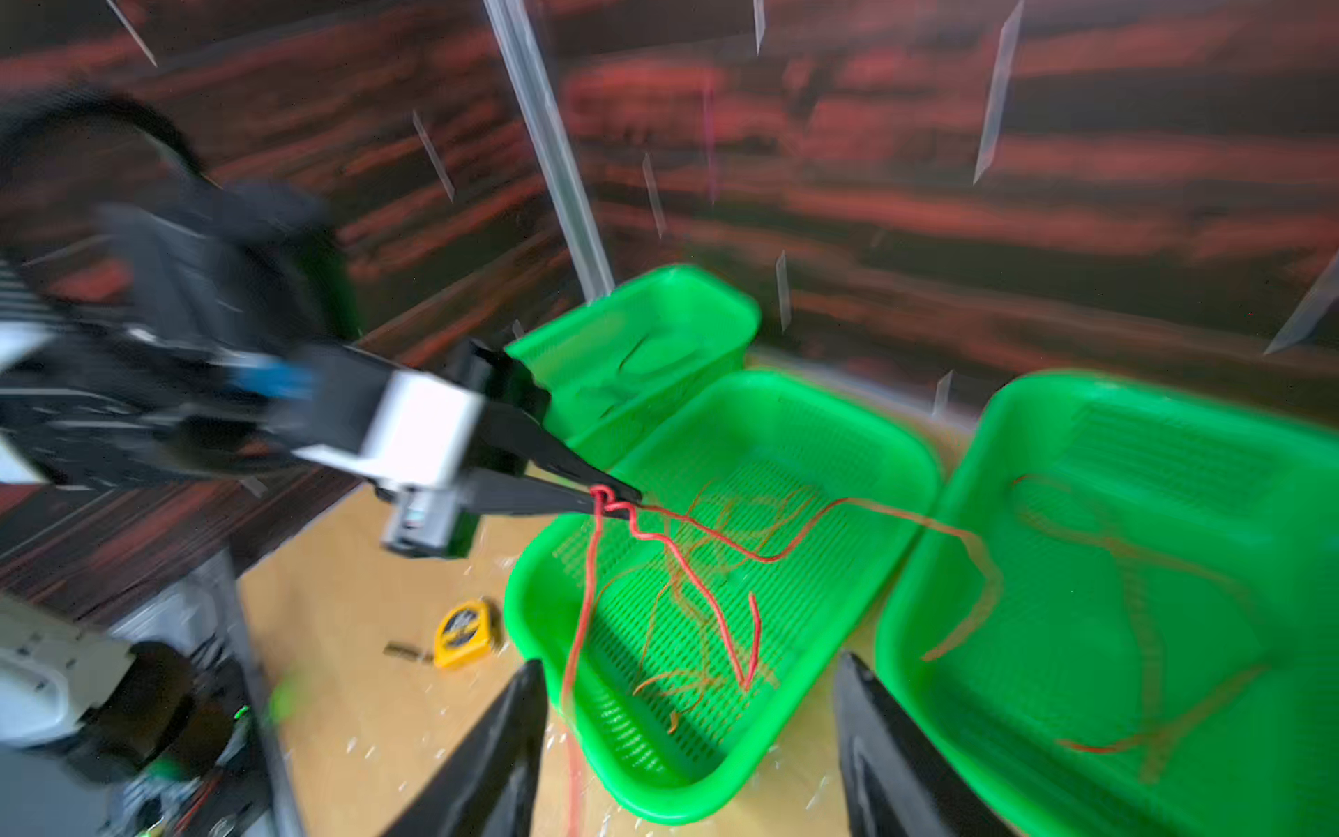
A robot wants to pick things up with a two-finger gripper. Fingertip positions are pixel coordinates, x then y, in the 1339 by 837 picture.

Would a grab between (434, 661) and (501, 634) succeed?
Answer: Yes

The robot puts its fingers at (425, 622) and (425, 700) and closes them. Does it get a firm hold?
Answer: No

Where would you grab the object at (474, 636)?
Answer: [[476, 670], [477, 596]]

